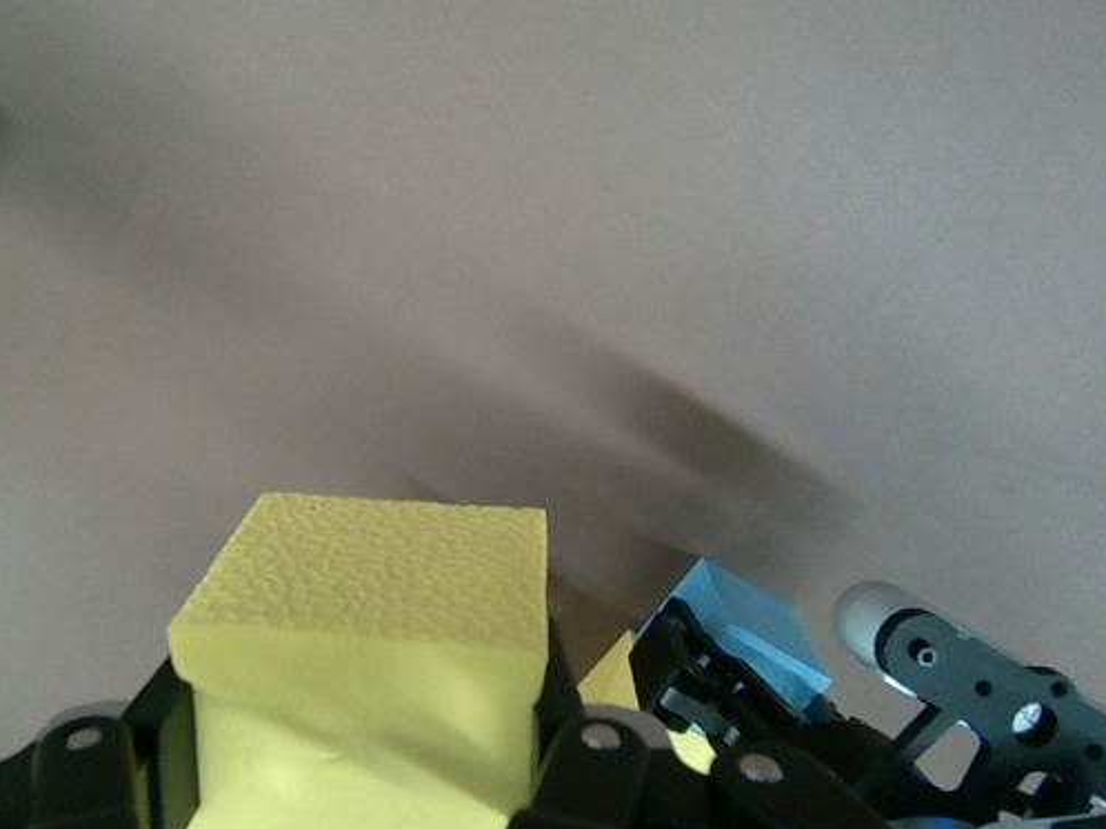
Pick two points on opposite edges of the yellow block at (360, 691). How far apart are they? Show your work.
Actual size ~ 5.3 cm
Edges: (192, 691), (540, 691)
Size in pixels = 540 - 192 = 348 px
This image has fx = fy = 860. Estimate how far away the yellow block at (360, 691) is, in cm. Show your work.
Depth = focal length * actual size / size in pixels = 860 * 5.3 / 348 = 13.1 cm
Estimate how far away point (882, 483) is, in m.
0.431
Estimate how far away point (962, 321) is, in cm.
39.7
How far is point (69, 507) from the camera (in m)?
0.479
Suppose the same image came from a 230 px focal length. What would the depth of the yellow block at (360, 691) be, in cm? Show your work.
Depth = focal length * actual size / size in pixels = 230 * 5.3 / 348 = 3.5 cm
